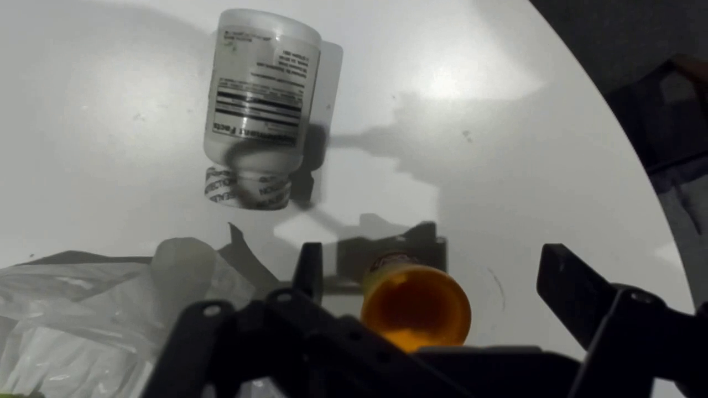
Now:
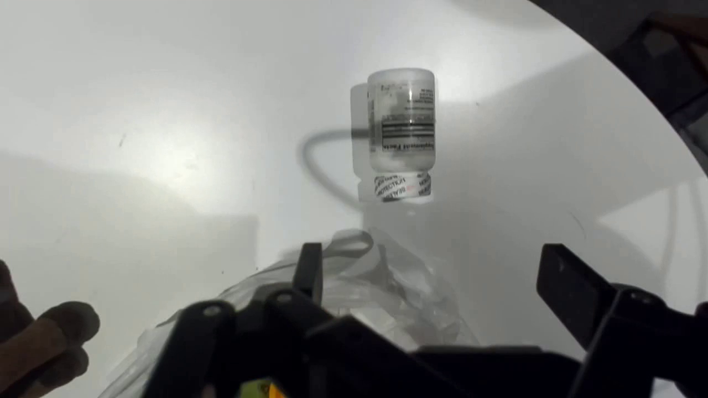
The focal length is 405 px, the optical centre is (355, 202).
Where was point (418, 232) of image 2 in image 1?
[276, 255]
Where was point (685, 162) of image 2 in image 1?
[654, 240]
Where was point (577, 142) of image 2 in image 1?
[517, 182]
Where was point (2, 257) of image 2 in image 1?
out of view
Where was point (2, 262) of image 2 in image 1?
out of view
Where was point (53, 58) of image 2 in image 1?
out of view
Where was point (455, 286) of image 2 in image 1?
hidden
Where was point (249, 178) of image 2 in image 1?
[37, 126]
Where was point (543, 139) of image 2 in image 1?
[473, 167]
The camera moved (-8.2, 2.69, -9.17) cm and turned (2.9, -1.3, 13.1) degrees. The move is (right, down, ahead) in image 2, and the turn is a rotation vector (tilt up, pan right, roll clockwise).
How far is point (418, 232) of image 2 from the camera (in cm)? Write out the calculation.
In image 1: (276, 255)
Lens distortion: small
Without the rotation = (276, 255) rotated by (-2.9, 1.3, -13.1) degrees = (301, 291)
Shift in x = 301 - 418 = -117 px
Pixels from centre = 301 - 355 = -54 px
Depth = (focal length · move right - pixels from centre · move ahead) / shift = (405 · (-8.2) - (-54) · (-9.17)) / (-117) = (-3321 - 495.18) / (-117) = -3816.18 / (-117) = 32.6 cm
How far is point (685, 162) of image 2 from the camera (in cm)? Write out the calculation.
In image 1: (654, 240)
Lens distortion: small
Without the rotation = (654, 240) rotated by (-2.9, 1.3, -13.1) degrees = (672, 190)
Shift in y = 190 - 162 = 28 px
Pixels from centre = 190 - 202 = -12 px
Depth = (focal length · move down - pixels from centre · move ahead) / shift = (405 · 2.69 - (-12) · (-9.17)) / 28 = (1089.45 - 110.04) / 28 = 979.41 / 28 = 35.0 cm
